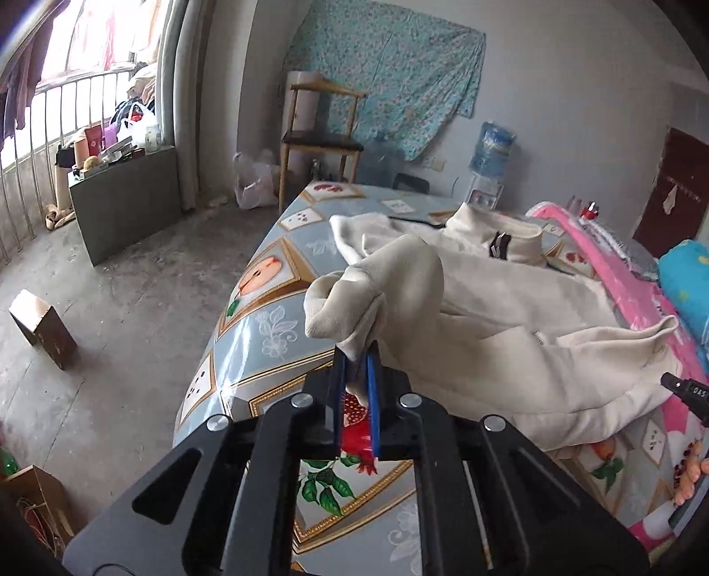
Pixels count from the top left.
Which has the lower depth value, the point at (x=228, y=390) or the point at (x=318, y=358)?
The point at (x=228, y=390).
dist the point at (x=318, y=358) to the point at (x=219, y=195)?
1.632 m.
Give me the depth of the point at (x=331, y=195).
0.515 m.
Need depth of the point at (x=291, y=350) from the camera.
0.225 m.
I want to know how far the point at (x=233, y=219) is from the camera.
1.307 m.
